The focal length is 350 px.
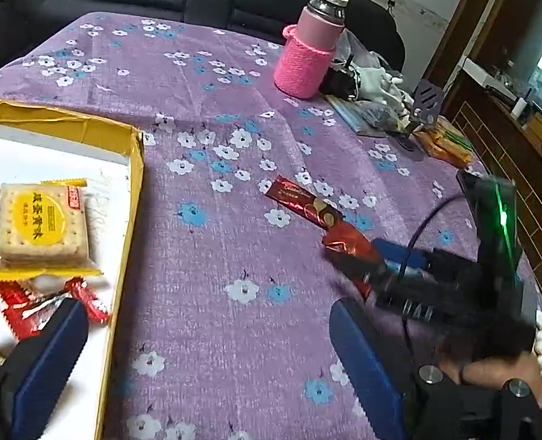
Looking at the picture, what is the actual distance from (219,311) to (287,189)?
159mm

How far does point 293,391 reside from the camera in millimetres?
230

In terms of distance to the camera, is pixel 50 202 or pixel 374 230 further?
pixel 374 230

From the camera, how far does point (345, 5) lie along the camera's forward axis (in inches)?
17.14

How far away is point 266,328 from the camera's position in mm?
257

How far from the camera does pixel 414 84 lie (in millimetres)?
1882

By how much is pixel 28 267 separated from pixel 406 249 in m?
0.314

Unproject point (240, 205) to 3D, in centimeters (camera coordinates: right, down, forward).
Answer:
(-2.9, -1.4, 33.5)

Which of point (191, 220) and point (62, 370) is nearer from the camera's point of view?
point (62, 370)

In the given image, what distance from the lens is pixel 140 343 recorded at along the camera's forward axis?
0.211 m

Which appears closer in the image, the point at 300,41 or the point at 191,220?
the point at 191,220

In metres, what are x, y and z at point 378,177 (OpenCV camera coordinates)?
(0.140, -0.053, 0.434)

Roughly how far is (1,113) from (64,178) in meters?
0.098

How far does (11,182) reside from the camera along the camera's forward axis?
237 millimetres

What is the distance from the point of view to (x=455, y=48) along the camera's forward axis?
1.431 m

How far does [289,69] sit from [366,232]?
29.0 centimetres

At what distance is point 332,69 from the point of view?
0.563 metres

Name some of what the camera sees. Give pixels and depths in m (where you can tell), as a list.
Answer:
- counter [239, 188]: 0.349 m
- shallow yellow cardboard box [119, 257]
